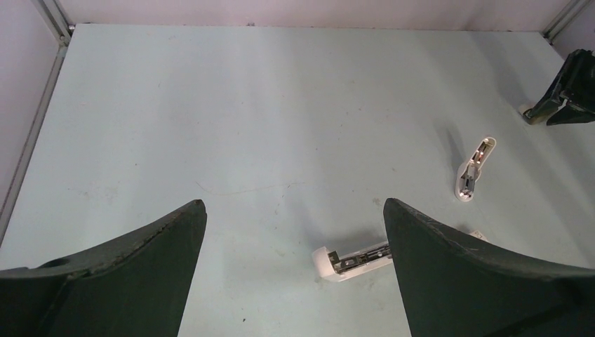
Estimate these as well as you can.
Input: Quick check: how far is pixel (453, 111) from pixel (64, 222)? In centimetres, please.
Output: 67.0 centimetres
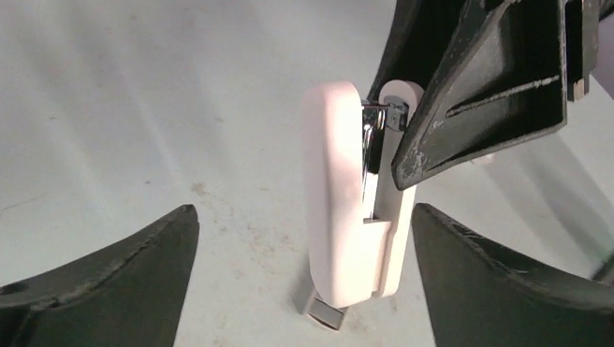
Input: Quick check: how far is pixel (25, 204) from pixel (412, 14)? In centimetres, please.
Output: 28.9 centimetres
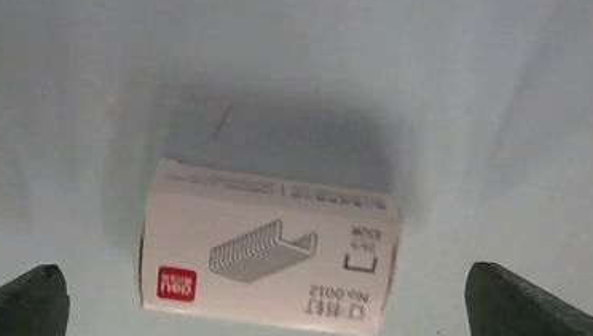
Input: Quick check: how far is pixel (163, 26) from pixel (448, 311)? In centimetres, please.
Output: 9.8 centimetres
